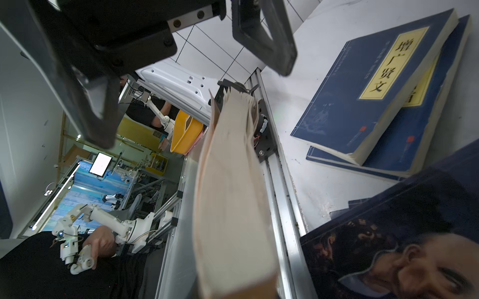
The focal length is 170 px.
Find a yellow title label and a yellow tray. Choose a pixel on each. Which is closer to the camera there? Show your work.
Yellow title label: pixel (406, 42), depth ≈ 20.8 cm
Yellow tray: pixel (188, 128), depth ≈ 78.2 cm
Depths: 20.8 < 78.2
Answer: yellow title label
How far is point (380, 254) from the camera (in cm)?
13.0
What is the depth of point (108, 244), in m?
0.782
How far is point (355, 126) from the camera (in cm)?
21.4
